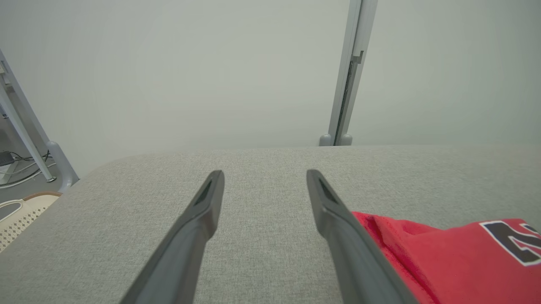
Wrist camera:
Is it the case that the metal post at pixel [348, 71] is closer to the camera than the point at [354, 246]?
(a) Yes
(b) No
(b)

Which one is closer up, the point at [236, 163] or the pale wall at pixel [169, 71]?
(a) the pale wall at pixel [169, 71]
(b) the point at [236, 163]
(b)

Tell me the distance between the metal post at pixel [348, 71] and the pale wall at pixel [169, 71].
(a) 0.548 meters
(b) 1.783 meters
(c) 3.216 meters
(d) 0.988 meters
(a)

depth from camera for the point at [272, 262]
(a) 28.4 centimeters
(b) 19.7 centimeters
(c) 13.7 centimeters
(b)

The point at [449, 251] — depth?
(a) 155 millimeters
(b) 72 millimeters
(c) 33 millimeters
(a)

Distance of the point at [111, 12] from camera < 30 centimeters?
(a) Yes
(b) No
(b)

